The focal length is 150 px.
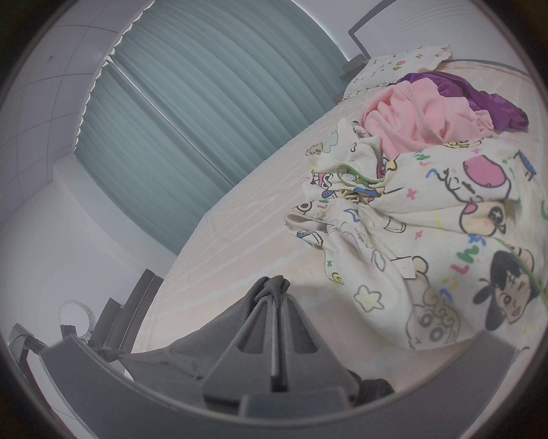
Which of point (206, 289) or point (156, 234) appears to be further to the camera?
point (156, 234)

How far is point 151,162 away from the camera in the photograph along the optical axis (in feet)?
4.521

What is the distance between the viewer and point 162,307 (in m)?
0.457

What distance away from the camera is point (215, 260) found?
0.395 meters

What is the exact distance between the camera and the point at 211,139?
4.304 feet

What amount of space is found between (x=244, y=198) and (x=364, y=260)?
1.990 ft

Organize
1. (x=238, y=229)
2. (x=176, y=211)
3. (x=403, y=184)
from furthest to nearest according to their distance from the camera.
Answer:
(x=176, y=211) → (x=238, y=229) → (x=403, y=184)

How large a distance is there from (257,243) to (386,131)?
0.900 feet

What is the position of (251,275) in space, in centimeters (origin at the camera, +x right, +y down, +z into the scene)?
(-3.9, 9.6, 24.4)

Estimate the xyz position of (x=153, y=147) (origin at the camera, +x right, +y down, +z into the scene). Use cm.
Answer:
(-137.1, -81.7, 128.9)

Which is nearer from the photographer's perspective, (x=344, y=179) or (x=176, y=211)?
(x=344, y=179)

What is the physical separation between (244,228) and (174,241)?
7.501ft

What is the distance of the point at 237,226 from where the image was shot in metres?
0.455

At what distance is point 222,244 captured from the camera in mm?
438

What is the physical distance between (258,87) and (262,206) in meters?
1.328

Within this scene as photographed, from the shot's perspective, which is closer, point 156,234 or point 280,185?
point 280,185

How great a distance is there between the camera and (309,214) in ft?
0.509

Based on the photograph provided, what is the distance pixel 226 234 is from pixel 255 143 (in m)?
1.186

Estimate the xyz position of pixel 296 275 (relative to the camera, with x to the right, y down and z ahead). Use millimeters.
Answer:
(29, 72, 184)

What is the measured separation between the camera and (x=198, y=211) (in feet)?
5.890

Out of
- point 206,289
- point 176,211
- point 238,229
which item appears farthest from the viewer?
point 176,211

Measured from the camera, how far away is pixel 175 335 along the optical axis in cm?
25.9

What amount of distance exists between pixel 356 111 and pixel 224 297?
0.702m
